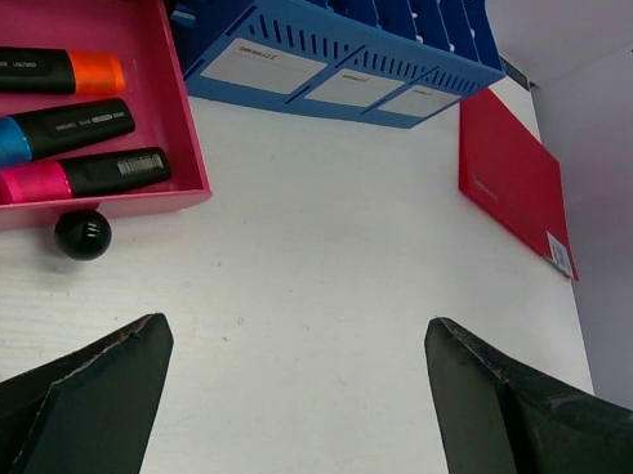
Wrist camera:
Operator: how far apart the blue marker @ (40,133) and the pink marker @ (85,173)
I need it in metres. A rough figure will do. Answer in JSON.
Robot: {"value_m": 0.03}
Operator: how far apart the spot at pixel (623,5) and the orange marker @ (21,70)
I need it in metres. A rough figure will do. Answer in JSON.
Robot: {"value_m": 0.87}
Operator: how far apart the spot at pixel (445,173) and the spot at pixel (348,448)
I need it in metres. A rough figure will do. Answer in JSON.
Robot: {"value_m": 0.37}
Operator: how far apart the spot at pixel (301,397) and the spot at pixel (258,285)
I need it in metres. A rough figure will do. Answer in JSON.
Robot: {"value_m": 0.09}
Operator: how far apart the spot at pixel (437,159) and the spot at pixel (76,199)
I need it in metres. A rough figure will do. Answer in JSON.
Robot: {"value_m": 0.46}
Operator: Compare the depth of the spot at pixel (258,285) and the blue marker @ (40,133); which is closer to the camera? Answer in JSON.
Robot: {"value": "blue marker @ (40,133)"}
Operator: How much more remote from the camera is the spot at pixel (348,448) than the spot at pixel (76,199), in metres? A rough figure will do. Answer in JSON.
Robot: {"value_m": 0.11}
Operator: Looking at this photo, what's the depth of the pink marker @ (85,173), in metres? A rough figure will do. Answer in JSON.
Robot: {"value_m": 0.30}
